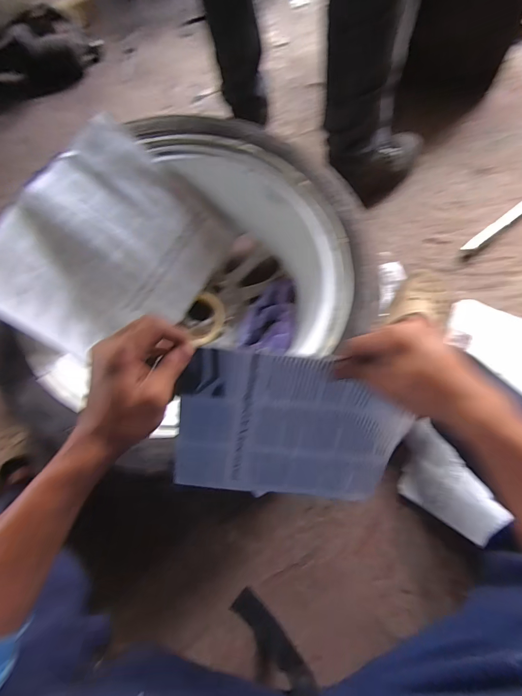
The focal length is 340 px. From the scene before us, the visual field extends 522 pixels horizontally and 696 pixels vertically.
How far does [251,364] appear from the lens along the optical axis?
0.290 metres

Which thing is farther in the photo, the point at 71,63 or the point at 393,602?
the point at 71,63

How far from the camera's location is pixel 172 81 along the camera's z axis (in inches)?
43.14

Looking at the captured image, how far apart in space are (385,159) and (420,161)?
0.520 ft

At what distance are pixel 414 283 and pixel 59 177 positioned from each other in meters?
0.606

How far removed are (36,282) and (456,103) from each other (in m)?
1.276

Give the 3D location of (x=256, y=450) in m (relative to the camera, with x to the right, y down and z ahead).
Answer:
(-0.004, 0.107, 0.348)

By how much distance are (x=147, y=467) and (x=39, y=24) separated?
65.01 inches

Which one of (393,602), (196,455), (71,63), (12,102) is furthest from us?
(71,63)

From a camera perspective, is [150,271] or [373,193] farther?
[373,193]

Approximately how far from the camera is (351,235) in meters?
0.499

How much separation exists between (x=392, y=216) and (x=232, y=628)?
2.815 feet

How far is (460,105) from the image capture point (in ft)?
3.402

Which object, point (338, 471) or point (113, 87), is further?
point (113, 87)

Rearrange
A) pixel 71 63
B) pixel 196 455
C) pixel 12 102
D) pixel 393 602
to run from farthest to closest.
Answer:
1. pixel 71 63
2. pixel 12 102
3. pixel 393 602
4. pixel 196 455

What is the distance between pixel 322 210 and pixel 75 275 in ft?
1.275

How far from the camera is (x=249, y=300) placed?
64.3 cm

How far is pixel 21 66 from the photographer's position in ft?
3.974

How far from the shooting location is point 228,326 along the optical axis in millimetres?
606

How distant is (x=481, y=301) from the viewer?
0.694m

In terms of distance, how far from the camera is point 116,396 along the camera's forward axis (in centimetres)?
23.5

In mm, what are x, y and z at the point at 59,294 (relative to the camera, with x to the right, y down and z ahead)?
(-285, -75, 474)

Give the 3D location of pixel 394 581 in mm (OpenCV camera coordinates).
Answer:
(201, 350, 504)
